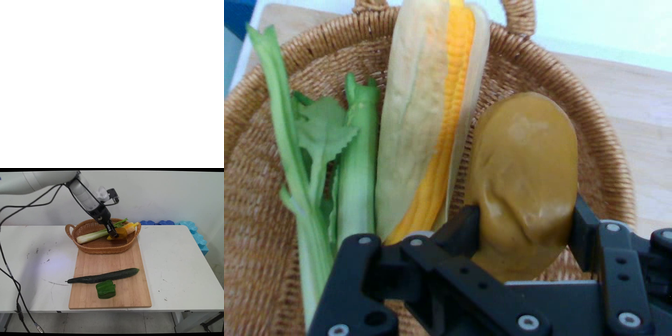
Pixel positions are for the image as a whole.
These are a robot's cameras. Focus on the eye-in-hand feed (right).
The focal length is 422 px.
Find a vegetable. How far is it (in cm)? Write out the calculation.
Location: (526, 179)
Endpoints: (466, 187), (577, 187)
Apparent size = 577 - 466 = 111 px
Physical size ≈ 4.7 cm
Depth = focal length · physical size / apparent size = 422 · 4.7 / 111 = 17.9 cm
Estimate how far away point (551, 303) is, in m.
0.112
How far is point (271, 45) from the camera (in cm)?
23.4
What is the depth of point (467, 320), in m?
0.106
